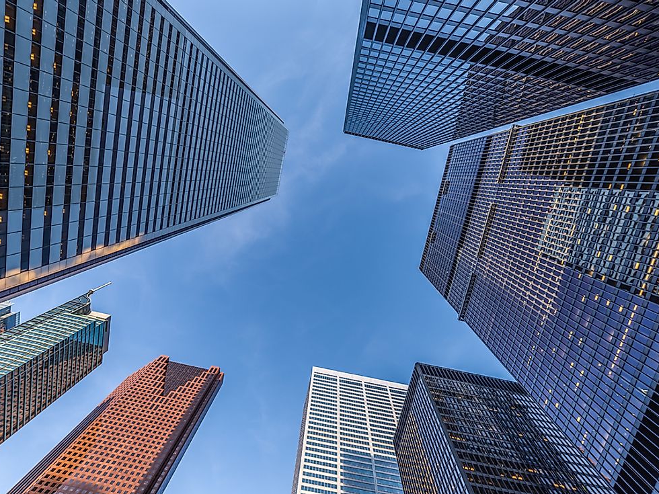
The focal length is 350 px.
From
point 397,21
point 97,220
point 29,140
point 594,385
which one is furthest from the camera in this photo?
point 594,385

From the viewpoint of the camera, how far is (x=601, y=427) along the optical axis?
67791mm

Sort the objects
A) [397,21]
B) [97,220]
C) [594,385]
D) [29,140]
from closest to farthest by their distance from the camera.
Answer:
[29,140] → [97,220] → [397,21] → [594,385]

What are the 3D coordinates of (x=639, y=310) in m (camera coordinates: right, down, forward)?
(56.47, 11.65, 65.00)

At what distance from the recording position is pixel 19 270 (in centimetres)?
3225

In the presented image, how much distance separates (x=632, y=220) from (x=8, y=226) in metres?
97.6

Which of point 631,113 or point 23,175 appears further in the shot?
point 631,113

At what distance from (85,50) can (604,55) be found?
263 feet

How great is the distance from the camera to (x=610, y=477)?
6491 cm

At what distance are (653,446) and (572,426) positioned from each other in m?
18.5

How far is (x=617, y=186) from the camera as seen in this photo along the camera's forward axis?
256ft

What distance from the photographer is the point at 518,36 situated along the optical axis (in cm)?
5933

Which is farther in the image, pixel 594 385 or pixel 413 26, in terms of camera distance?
pixel 594 385

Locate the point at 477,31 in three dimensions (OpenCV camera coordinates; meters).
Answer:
(24.52, -35.84, 59.09)

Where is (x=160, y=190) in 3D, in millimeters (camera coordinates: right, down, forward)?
(-27613, -9219, 57503)

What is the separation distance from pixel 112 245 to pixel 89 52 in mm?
23797

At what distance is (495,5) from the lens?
50587 millimetres

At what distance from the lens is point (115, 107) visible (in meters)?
41.7

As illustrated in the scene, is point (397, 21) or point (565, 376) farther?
point (565, 376)

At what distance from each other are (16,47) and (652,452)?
95651mm

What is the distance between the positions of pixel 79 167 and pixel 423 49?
201ft

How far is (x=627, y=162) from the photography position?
251ft

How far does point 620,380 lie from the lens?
215 ft
